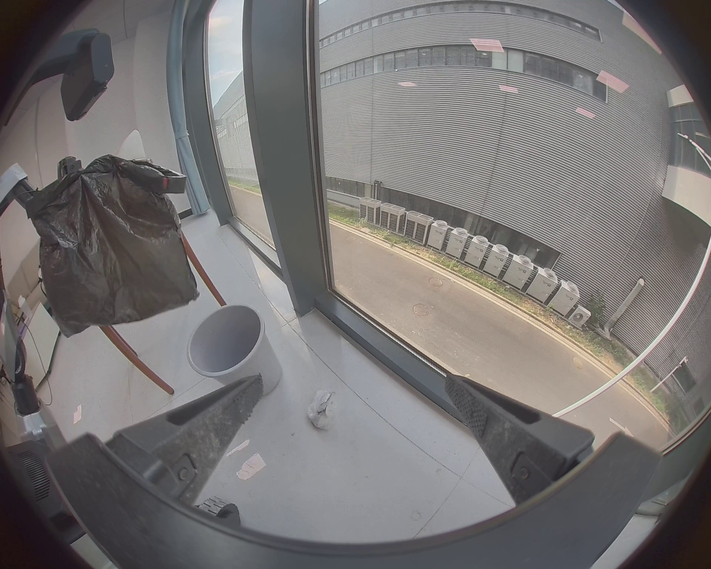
[INFO] distance camera to the point at <385, 405>: 510 millimeters
[INFO] depth reading for the point at <234, 342>: 560 millimeters
[INFO] the point at <327, 174> camera range: 503 millimeters
[INFO] range to the point at <279, 422>: 466 millimeters
[INFO] the point at <376, 313> depth value: 652 millimeters
